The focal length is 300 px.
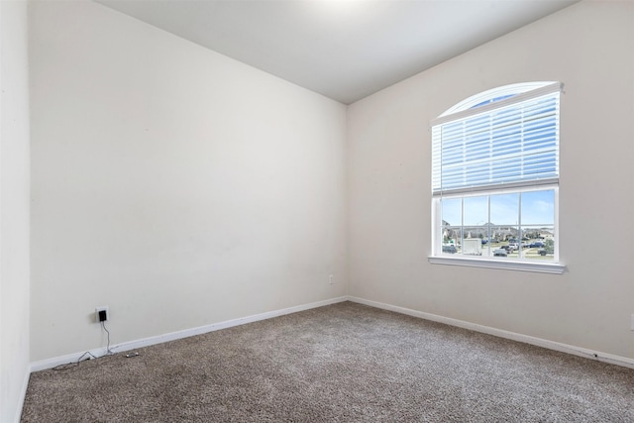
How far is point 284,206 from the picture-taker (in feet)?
12.1

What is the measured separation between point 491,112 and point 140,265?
143 inches

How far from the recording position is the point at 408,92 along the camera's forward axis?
3650 mm

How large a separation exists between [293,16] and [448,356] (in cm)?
314

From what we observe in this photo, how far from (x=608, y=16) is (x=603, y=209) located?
148cm

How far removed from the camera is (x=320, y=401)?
1780mm

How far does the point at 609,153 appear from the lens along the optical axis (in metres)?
2.29

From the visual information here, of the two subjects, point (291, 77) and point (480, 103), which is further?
point (291, 77)

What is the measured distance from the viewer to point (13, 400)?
1528 mm

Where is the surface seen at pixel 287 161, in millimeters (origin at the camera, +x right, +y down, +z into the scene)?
(-366, -621, 3750)

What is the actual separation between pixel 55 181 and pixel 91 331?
1.20m

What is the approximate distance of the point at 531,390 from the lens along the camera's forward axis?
6.25 ft

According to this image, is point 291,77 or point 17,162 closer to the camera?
point 17,162

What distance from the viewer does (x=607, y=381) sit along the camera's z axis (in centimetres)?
200

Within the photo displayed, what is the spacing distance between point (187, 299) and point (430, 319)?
260cm

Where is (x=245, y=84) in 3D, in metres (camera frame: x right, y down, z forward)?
(-0.81, -1.43, 3.37)

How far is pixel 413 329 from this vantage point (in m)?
3.06

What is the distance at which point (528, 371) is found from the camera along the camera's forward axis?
2.15m

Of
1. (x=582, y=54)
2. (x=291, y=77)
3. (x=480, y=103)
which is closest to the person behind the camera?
(x=582, y=54)

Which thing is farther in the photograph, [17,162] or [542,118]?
[542,118]

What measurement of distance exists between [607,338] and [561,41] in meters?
2.41

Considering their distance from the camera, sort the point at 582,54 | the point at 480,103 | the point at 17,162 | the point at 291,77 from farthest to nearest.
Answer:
the point at 291,77
the point at 480,103
the point at 582,54
the point at 17,162

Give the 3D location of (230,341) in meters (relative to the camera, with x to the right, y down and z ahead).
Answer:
(-0.80, 1.19, 2.74)
